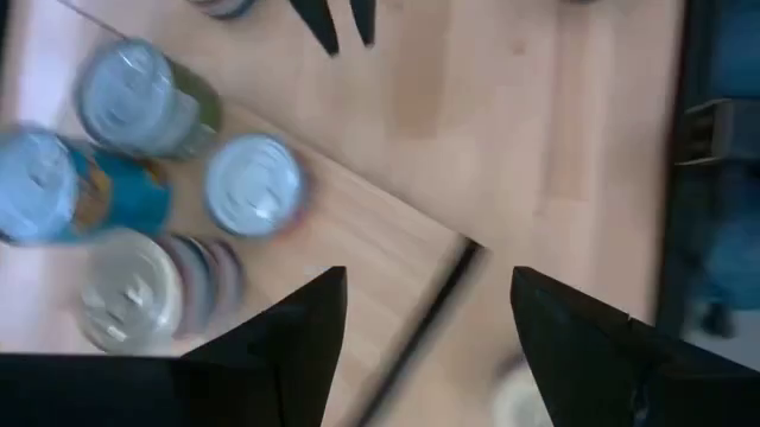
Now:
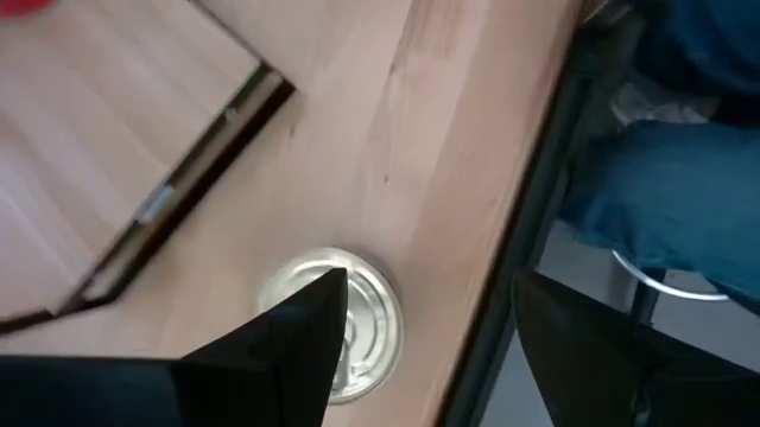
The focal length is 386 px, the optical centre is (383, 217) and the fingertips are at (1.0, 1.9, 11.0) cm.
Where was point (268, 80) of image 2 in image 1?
[460, 245]
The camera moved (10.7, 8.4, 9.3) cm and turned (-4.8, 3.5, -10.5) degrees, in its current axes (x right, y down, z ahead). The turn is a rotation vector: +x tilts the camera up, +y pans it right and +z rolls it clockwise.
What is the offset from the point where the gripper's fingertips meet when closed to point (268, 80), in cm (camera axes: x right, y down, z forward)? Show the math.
Match in image 1: (460, 245)
Lens distortion: small
With the camera's turn undone = (460, 245) rotated by (4.8, -3.5, 10.5) degrees = (432, 224)
Shift in x = 432 − 268 = 164 px
Pixels from centre = 432 − 383 = 49 px
Depth = (focal length × move right − pixels from centre × move ahead) / shift = (386 × 10.7 − 49 × 9.3) / 164 = (4130.2 − 455.7) / 164 = 3674.5 / 164 = 22.4 cm
Right of the camera = (x − centre x) × depth / focal length = (268 − 383) × 22.4 / 386 = -6.7 cm
Down from the camera = (y − centre y) × depth / focal length = (80 − 217) × 22.4 / 386 = -8.0 cm
From the fingertips = (right, down, depth) − fingertips = (-6.7, -8.0, 22.4) − (1.0, 1.9, 11.0) = (-7.7, -9.9, 11.4) cm
Would the fingertips close on that exact spot? no
